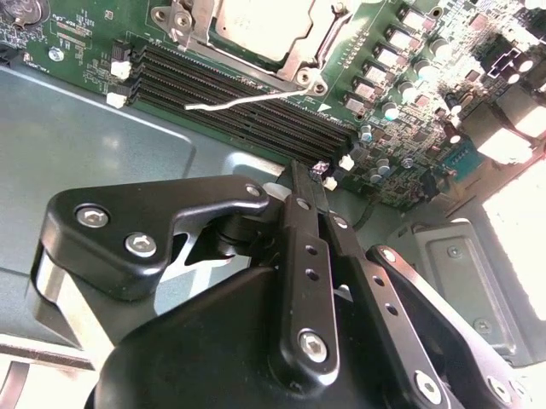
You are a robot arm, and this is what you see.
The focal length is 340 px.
At what distance from the camera does the surface at 379,188 appear? 25.2 centimeters.
i need the depth for the surface at 83,129 19.2 centimeters.
Based on this photo, what's the distance between the surface at 82,196 and the surface at 21,63? 17.9 centimeters.
